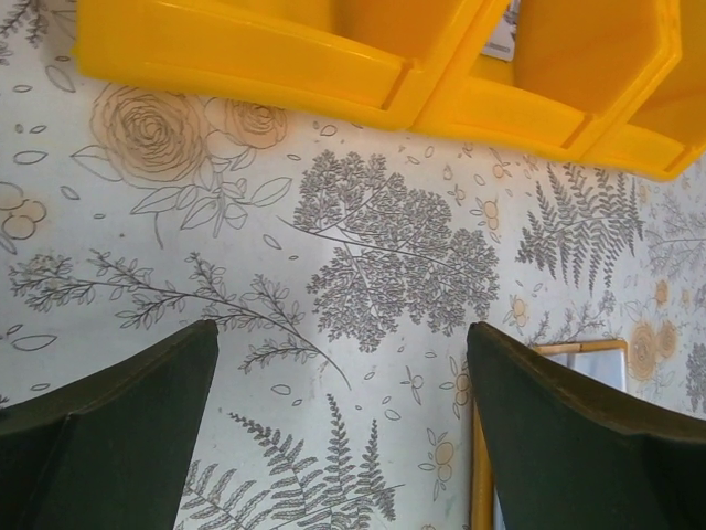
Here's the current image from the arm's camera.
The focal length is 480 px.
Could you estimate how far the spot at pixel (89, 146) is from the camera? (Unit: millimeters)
About 155 mm.
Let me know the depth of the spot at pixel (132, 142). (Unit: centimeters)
About 16.3 cm.
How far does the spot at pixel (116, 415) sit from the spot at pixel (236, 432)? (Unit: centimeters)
About 10.0 cm.
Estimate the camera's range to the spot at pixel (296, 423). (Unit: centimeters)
About 19.2 cm.
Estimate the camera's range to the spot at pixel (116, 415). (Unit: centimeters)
About 8.5 cm.
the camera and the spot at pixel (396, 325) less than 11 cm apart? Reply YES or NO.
NO.
